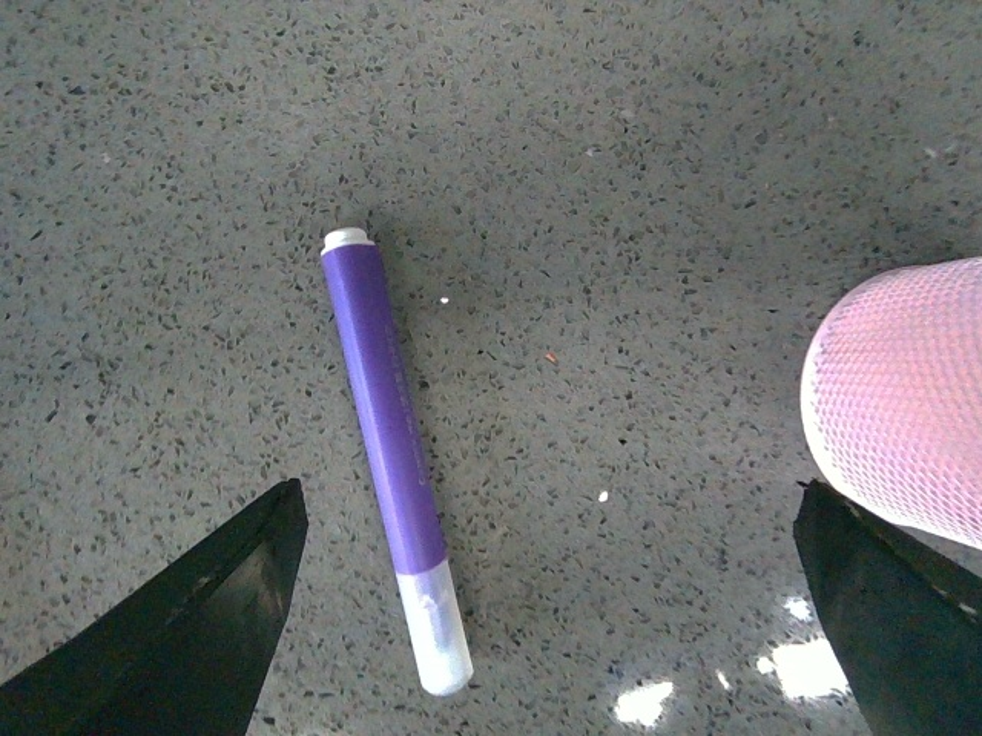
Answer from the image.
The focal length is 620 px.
| true length of the purple pen | 0.13 m |
| the purple pen observed depth | 0.17 m |
